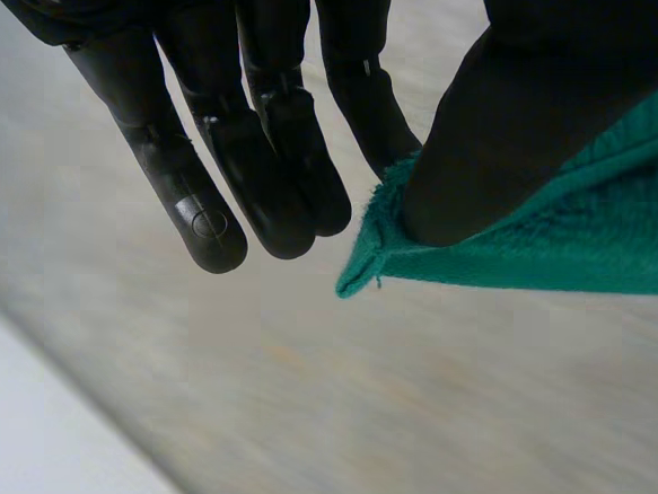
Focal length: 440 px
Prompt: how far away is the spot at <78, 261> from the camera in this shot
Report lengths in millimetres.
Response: About 715 millimeters from the camera.

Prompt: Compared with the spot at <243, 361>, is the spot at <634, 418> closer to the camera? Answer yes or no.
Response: yes

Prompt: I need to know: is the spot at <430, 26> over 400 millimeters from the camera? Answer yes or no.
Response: yes

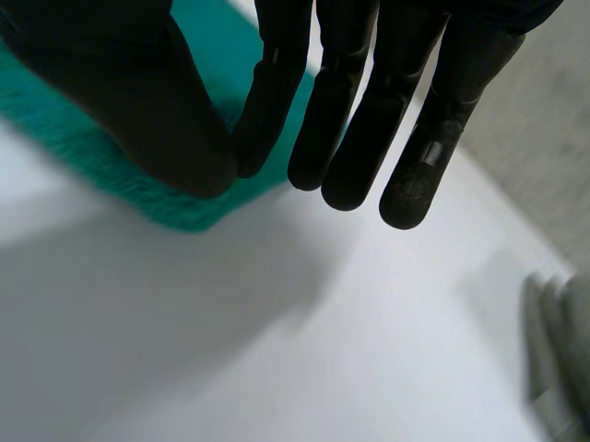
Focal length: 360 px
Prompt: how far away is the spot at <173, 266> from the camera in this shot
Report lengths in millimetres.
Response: About 134 millimeters from the camera.

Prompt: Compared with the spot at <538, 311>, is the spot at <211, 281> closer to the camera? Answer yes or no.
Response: yes

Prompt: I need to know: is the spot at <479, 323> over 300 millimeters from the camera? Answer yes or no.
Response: no

